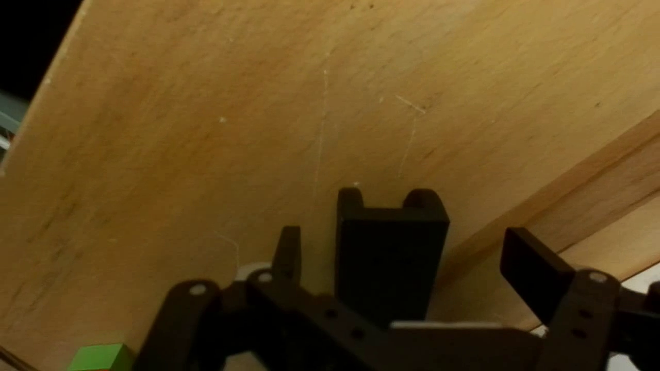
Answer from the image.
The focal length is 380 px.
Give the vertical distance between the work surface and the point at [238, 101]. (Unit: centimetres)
0.0
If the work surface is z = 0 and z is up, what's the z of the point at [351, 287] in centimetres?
4.0
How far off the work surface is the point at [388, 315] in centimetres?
4.1
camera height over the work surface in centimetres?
16.6
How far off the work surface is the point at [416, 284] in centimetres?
4.0
